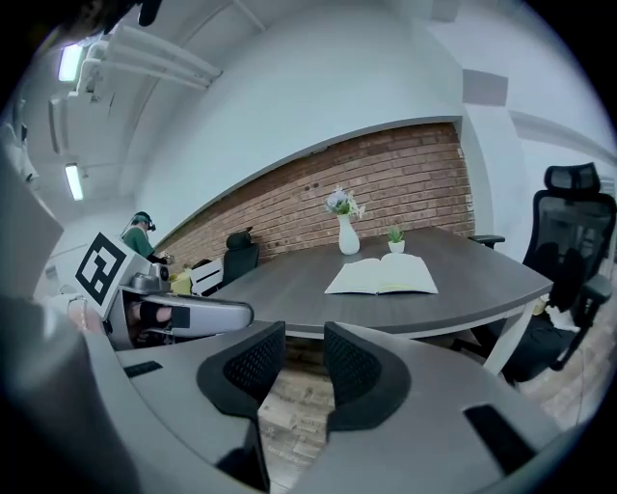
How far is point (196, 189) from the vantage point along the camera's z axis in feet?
4.283

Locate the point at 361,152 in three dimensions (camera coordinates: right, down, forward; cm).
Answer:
(37.4, -66.1, 84.1)

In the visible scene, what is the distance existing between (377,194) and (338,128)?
1.607 feet

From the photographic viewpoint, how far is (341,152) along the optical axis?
2.898 feet

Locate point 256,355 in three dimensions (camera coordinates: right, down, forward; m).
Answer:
(-0.029, 0.062, 0.073)

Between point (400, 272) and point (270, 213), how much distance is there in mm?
1084

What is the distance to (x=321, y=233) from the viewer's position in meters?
1.099

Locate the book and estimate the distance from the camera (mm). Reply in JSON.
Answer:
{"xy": [383, 275], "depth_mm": 392}

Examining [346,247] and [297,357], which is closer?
[346,247]

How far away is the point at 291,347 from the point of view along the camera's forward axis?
1.139 metres

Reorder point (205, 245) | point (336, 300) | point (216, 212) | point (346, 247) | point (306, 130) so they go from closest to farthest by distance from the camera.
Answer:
point (336, 300) → point (346, 247) → point (306, 130) → point (216, 212) → point (205, 245)

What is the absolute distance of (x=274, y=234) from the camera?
1.253 m

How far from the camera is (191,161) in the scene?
122.7 centimetres

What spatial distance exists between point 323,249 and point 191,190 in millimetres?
1615

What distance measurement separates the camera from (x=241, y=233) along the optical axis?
116.5 cm

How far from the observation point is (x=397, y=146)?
741 millimetres

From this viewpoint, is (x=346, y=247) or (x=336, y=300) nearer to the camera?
(x=336, y=300)

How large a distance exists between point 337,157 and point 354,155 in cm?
11.4
